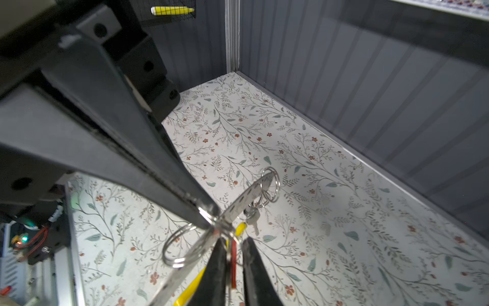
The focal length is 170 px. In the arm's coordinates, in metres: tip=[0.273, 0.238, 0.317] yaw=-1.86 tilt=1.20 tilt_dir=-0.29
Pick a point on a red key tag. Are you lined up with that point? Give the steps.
Red key tag: at (233, 264)
Where the gripper would land if lowered vertically: (233, 247)
Gap right in the picture ≈ 0.000 m
Gap up in the picture ≈ -0.008 m
Picture right, in the arm's axes = (cos(yaw), sin(yaw)) = (cos(-1.86), sin(-1.86)) = (-0.285, -0.958)
Picture up, in the arm's axes = (-sin(yaw), cos(yaw)) = (0.958, -0.285)
Move = gap right × picture right + gap up × picture up = 0.000 × (-0.285, -0.958) + (-0.008) × (0.958, -0.285) = (-0.008, 0.002) m
Target = tip + move = (0.273, 0.238) + (-0.008, 0.002) = (0.265, 0.240) m
Distance to move = √((-0.008)² + 0.002²) = 0.008 m
Lined up (within 0.02 m)? 0.008 < 0.02, so yes
